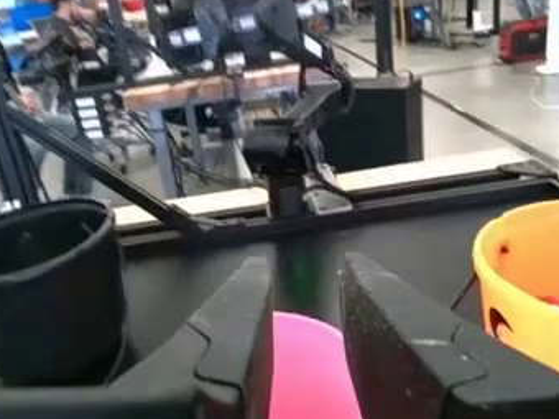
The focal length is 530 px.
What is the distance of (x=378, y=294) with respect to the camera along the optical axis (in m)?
0.086

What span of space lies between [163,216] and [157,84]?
1.416 meters

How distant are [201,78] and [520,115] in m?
2.596

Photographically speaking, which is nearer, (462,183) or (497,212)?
(497,212)

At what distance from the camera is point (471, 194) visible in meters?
0.757

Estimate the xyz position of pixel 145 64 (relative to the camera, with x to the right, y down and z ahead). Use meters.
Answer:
(-0.610, -0.656, 2.372)

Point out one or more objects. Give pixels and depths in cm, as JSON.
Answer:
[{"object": "pink bowl", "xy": [306, 393], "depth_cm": 37.4}]

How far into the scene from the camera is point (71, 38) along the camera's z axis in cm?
198.7

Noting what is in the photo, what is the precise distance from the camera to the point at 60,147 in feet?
2.208

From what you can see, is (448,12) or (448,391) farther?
(448,12)

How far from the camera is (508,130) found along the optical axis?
3472mm

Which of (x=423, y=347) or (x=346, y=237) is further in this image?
(x=346, y=237)

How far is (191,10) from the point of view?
580 mm

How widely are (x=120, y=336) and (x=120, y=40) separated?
2.040 m

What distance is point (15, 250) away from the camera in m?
0.587

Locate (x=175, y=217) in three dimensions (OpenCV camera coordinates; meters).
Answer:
(-0.147, 0.011, 0.740)

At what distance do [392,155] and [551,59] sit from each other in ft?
8.466

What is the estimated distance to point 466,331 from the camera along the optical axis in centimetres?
7.5
